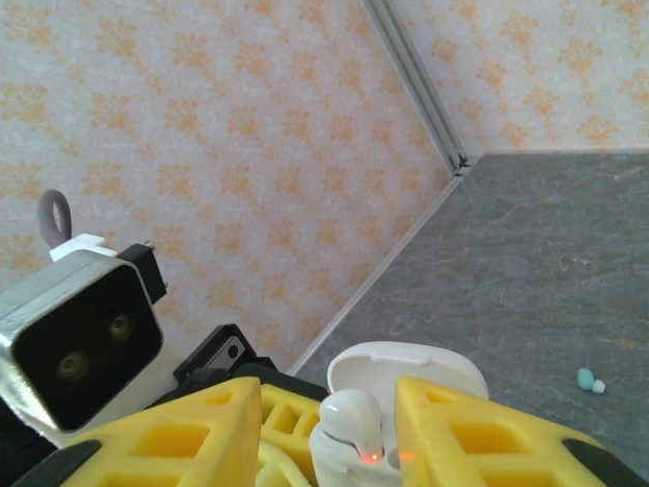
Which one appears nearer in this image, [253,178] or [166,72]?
[166,72]

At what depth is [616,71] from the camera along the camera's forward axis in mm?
548

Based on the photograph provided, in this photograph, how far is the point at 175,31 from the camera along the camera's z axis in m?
0.573

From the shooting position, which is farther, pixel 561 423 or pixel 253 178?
pixel 253 178

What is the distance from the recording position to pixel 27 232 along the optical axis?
524mm

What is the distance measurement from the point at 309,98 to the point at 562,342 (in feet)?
1.725

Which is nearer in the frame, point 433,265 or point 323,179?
point 433,265

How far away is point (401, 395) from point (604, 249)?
54.6 centimetres

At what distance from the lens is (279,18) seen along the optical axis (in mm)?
646

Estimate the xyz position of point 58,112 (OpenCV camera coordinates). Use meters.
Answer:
(-0.340, -0.168, 0.519)

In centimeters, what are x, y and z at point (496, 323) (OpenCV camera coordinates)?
(22.3, 10.4, 52.7)

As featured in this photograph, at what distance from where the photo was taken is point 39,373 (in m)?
0.110

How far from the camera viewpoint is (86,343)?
121 mm

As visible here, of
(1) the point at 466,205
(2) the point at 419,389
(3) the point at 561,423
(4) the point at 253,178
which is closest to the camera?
(2) the point at 419,389

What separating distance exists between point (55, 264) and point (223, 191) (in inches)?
20.95

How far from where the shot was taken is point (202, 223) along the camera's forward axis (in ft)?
2.103

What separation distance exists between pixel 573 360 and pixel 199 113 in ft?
1.921

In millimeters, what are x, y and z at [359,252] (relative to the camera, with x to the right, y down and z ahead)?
(70, 19, 812)

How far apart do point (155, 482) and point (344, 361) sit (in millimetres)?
69

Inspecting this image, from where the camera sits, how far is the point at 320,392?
0.143m

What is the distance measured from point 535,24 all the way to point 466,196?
0.290 m

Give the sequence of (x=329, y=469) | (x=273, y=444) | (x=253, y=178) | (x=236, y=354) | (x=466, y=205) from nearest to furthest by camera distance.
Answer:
(x=329, y=469) < (x=273, y=444) < (x=236, y=354) < (x=253, y=178) < (x=466, y=205)

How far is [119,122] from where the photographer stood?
55.6 cm
